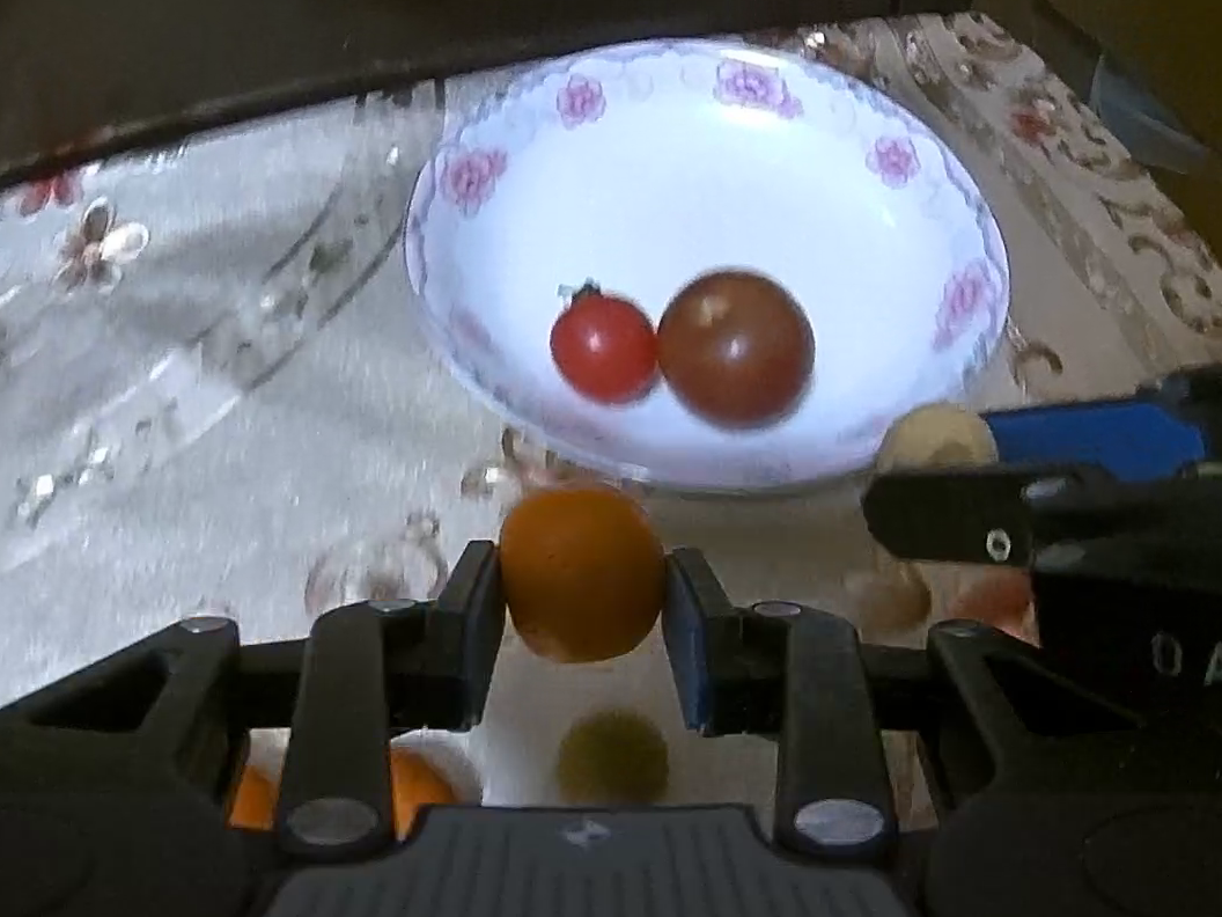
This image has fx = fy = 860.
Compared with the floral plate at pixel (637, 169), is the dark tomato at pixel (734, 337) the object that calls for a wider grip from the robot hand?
no
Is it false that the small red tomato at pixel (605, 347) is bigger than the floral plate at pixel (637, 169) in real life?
yes
